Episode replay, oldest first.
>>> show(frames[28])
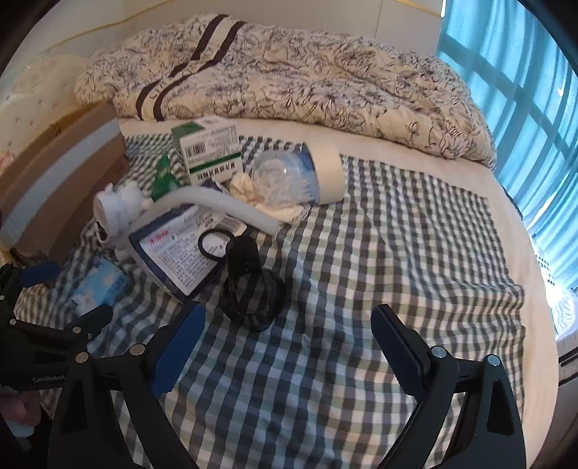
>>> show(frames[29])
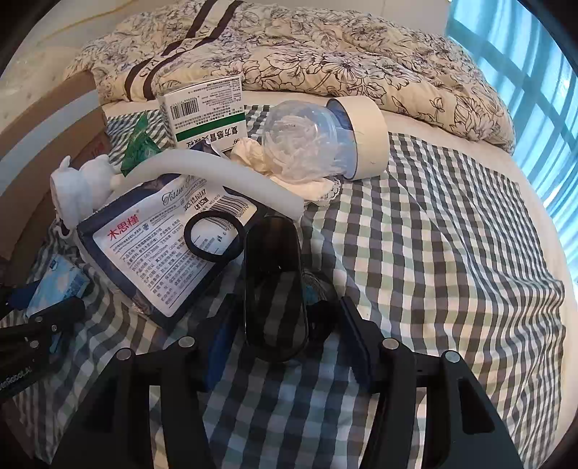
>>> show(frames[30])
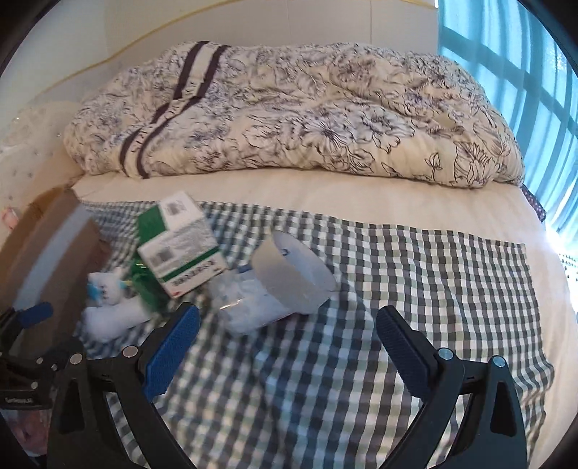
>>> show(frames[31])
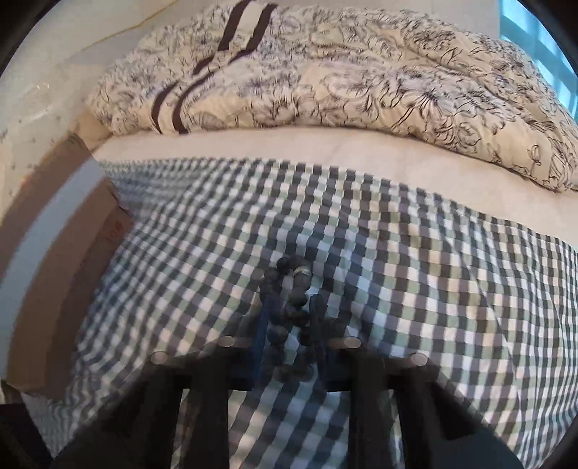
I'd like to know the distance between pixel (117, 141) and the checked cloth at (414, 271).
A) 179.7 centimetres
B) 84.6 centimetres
B
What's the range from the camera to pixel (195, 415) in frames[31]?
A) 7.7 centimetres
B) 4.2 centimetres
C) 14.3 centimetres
B
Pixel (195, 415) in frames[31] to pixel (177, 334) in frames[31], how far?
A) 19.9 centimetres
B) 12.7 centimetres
B
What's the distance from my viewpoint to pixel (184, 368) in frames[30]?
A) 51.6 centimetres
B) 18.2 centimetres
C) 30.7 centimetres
B
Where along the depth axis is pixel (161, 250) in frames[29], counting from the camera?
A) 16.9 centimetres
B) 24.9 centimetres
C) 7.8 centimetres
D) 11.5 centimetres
D
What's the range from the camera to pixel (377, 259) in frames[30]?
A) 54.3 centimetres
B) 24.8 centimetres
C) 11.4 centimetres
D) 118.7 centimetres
B
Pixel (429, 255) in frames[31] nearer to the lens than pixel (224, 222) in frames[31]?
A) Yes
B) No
A
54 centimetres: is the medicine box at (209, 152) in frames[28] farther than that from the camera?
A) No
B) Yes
A
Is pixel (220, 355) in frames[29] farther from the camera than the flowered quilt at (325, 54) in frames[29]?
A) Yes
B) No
B
